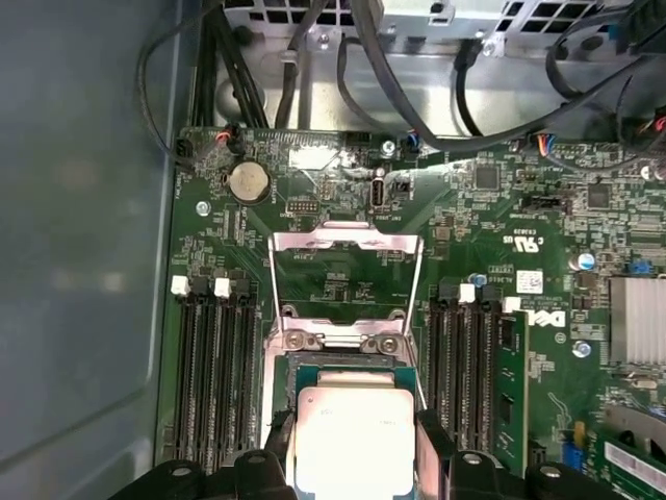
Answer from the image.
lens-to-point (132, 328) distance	18.3 centimetres
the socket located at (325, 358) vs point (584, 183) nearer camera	the socket located at (325, 358)
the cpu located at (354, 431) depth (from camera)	14.8 centimetres
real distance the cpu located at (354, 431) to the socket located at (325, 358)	2.8 centimetres
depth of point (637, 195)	21.2 centimetres
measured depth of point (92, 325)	15.2 centimetres
